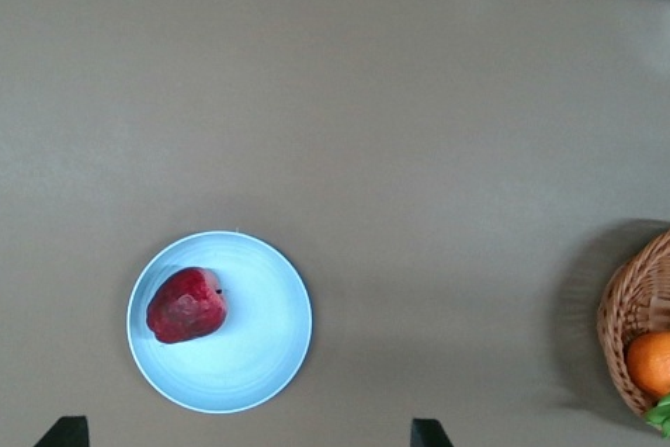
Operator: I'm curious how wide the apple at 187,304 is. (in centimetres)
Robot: 8.2 cm
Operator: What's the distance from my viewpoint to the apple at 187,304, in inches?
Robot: 21.0 in
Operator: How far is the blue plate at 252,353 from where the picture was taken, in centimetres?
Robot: 60.4 cm
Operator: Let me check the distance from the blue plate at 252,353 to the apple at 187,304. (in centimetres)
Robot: 11.1 cm
